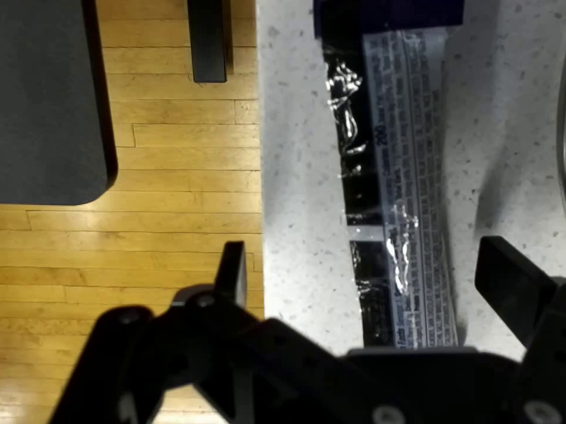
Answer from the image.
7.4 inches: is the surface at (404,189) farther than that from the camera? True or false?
False
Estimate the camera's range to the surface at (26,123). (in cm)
22.0 centimetres
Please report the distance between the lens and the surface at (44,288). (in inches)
49.5 inches
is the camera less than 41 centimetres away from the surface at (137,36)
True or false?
False
